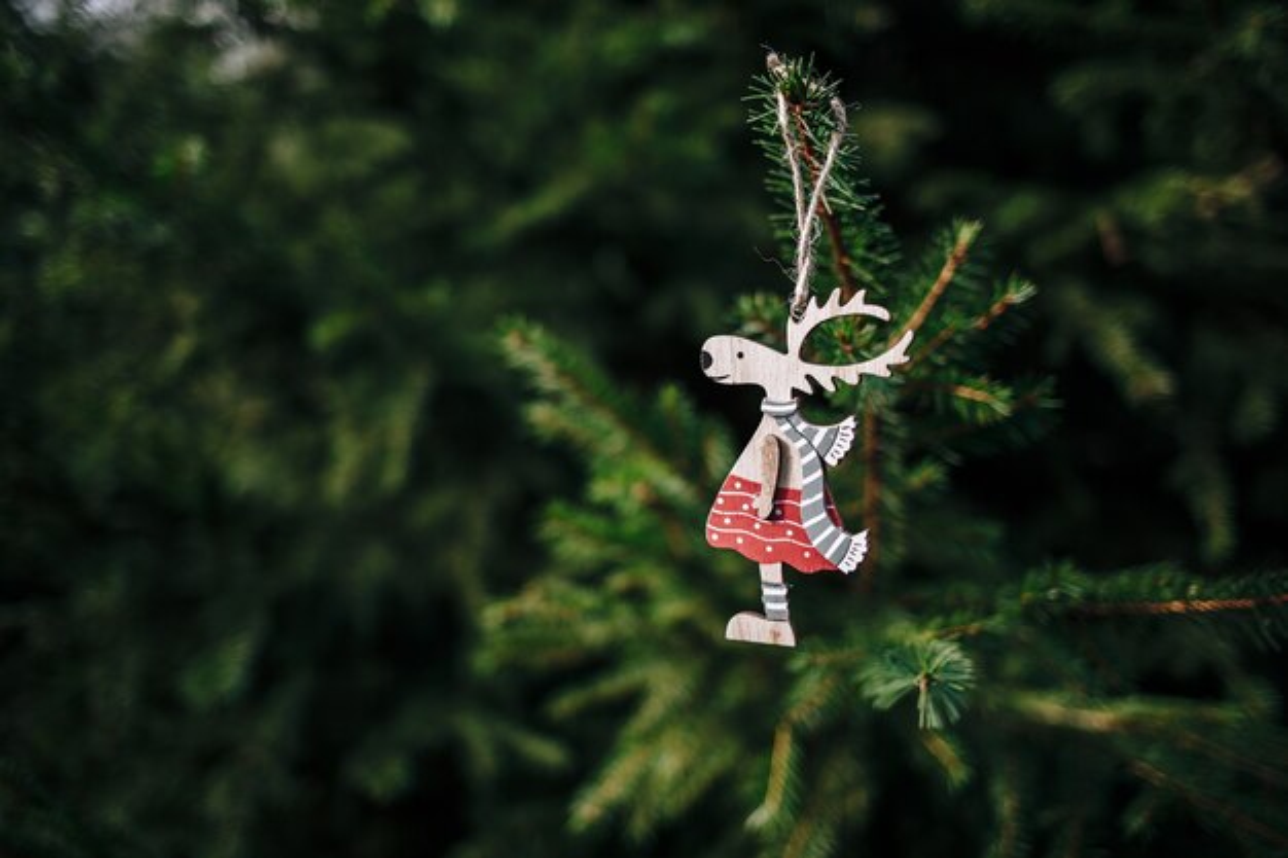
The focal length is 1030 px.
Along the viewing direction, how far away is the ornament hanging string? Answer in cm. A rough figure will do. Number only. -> 27
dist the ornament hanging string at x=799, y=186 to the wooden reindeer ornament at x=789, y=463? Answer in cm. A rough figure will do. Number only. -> 8
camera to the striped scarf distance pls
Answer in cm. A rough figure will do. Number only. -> 29
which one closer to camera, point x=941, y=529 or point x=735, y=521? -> point x=735, y=521
